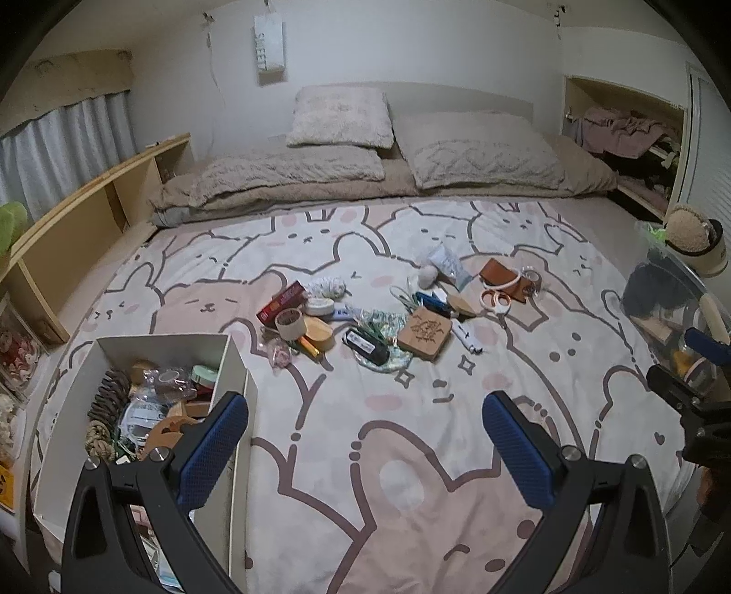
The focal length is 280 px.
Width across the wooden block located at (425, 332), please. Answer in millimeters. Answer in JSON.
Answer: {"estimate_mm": 63}
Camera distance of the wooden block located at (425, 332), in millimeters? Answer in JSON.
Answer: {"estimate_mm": 413}
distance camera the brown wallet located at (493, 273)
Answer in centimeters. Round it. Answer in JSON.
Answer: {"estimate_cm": 51}
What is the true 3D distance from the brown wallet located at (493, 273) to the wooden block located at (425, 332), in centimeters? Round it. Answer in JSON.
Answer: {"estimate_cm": 22}
